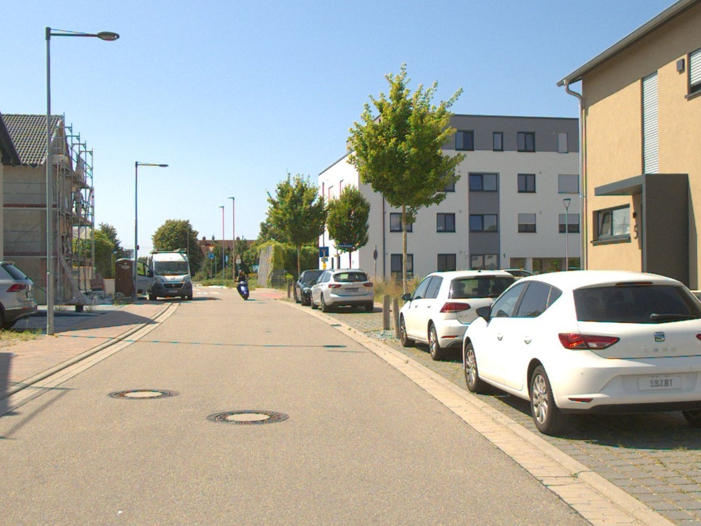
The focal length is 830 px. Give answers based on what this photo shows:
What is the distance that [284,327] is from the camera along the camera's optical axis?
891 inches

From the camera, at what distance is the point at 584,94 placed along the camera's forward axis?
22.6 meters

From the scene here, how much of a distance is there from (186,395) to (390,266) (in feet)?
165

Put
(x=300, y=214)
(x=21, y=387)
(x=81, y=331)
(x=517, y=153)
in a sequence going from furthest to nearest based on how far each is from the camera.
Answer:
1. (x=517, y=153)
2. (x=300, y=214)
3. (x=81, y=331)
4. (x=21, y=387)

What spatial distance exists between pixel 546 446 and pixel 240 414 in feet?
10.8

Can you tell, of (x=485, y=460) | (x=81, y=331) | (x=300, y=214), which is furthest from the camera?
(x=300, y=214)

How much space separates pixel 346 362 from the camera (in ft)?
45.5

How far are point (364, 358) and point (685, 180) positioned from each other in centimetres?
775

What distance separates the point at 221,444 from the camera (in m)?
7.33

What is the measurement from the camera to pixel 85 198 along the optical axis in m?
45.1

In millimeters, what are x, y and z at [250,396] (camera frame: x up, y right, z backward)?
(-1536, -1210, -10002)

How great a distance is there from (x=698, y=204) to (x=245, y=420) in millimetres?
11916

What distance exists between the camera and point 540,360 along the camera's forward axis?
8182 mm

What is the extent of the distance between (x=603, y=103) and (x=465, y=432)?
606 inches

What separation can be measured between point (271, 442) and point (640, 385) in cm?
321

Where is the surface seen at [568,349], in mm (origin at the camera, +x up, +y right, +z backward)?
(-736, 1948, -7463)

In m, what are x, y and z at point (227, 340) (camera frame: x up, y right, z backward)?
(-1.63, -2.72, -18.33)

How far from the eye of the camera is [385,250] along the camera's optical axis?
60.0 metres

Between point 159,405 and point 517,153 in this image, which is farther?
point 517,153

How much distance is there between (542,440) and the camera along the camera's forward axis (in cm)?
753

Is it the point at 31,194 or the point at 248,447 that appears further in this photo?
the point at 31,194

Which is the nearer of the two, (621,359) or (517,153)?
(621,359)

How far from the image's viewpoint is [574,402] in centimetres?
736
